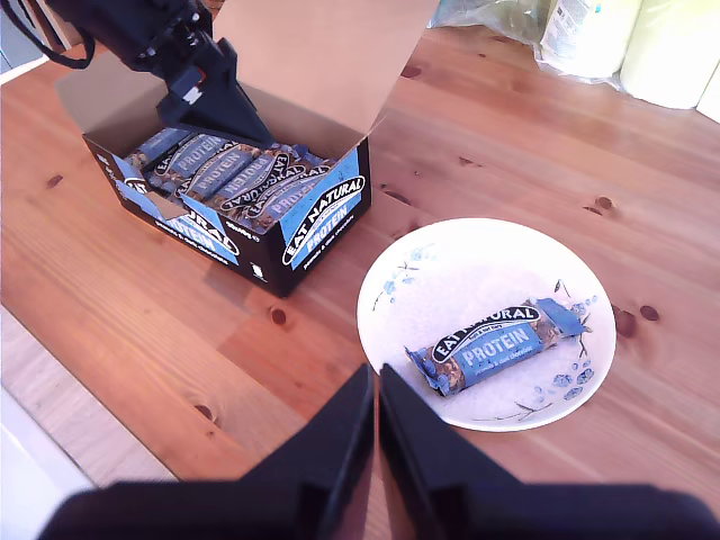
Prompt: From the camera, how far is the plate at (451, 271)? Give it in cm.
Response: 45.1 cm, roughly.

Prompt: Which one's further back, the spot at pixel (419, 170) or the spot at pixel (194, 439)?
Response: The spot at pixel (419, 170) is further away.

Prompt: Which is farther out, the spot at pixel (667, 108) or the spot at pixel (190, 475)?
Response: The spot at pixel (667, 108), it's more distant.

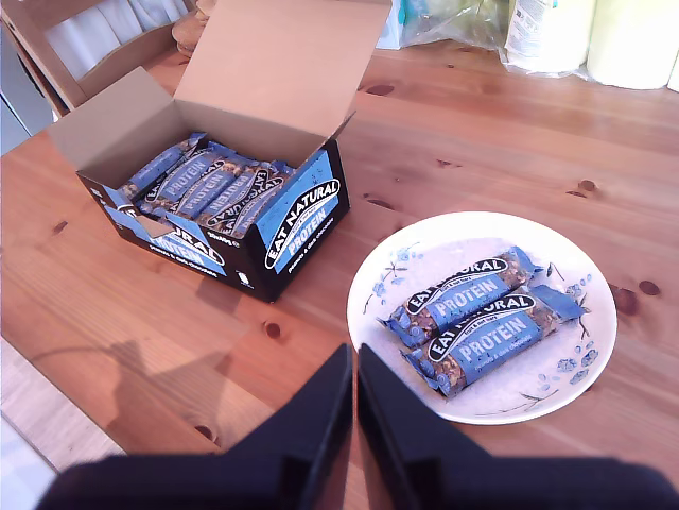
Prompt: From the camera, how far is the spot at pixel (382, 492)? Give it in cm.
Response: 9.2 cm, roughly.

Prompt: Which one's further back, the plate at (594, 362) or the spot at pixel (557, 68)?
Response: The spot at pixel (557, 68) is further away.

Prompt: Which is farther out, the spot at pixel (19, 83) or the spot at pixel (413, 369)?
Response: The spot at pixel (19, 83), it's more distant.

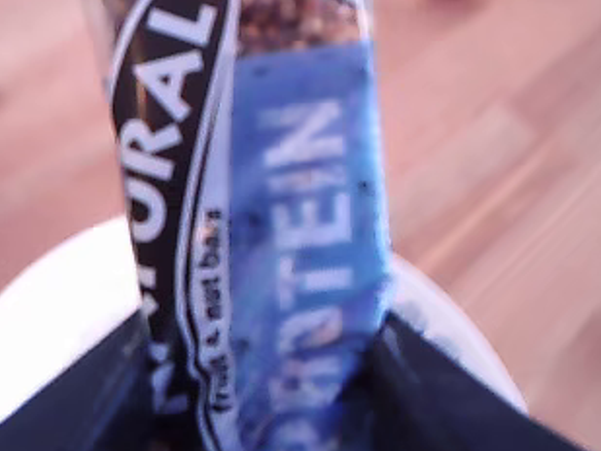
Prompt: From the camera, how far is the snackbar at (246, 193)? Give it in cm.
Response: 11.6 cm, roughly.

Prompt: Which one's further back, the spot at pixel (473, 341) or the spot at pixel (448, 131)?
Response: The spot at pixel (448, 131) is further away.

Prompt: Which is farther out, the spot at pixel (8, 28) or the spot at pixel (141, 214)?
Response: The spot at pixel (8, 28), it's more distant.

